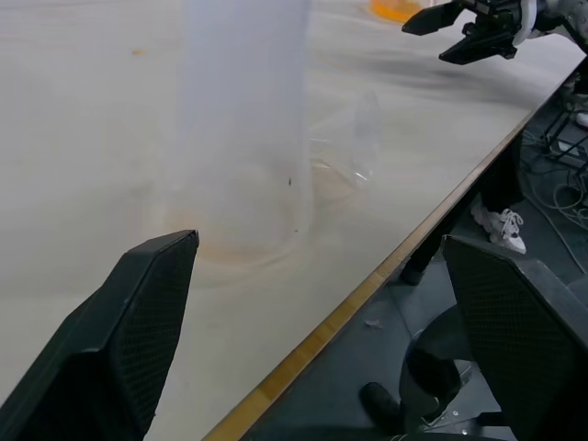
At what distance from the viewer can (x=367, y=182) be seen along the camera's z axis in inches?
9.41

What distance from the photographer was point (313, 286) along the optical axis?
6.84 inches

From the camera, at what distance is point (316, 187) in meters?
0.23

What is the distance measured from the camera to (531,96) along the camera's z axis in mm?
386

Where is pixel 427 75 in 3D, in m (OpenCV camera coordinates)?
(0.140, -0.152, 0.373)

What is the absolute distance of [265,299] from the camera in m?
0.16

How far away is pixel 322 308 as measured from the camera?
165mm

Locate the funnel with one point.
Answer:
(355, 146)

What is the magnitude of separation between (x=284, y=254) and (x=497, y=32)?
1.143 ft

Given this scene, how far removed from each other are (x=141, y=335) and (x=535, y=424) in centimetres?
7.3

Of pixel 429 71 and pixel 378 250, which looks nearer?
pixel 378 250

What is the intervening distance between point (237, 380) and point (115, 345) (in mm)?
88

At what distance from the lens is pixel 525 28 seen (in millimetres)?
353

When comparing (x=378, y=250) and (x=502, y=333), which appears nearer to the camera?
(x=502, y=333)

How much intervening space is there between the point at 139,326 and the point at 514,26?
43.7 centimetres

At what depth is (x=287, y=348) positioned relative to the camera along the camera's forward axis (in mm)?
148

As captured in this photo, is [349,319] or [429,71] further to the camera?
[429,71]

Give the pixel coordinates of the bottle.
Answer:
(243, 118)

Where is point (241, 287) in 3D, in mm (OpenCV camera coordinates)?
(-24, 30, 165)
